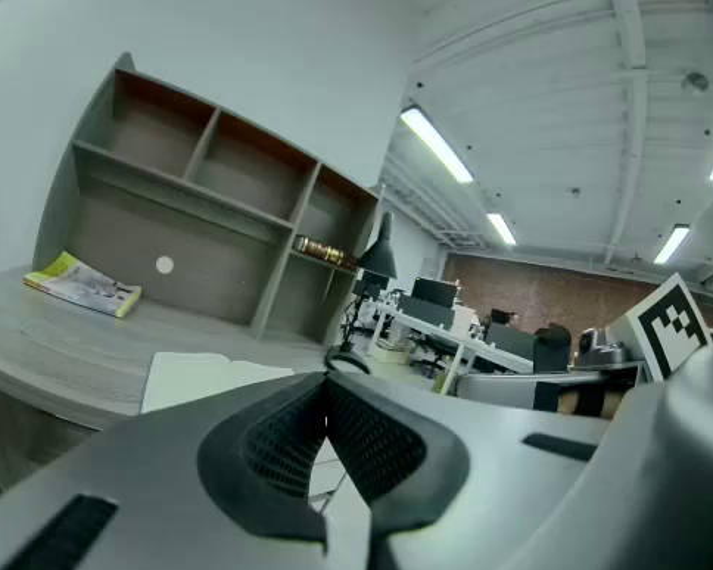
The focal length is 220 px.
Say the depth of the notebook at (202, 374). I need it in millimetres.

Looks like 330 millimetres.

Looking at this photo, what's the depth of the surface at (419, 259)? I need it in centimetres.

Around 477.4 centimetres.

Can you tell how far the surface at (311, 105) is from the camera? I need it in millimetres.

Maybe 661 millimetres.

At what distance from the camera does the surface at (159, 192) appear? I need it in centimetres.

I'd estimate 43.4 centimetres.

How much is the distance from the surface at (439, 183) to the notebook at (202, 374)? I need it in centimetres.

That's roughly 367.7 centimetres.

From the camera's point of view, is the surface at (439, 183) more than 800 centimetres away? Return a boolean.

false

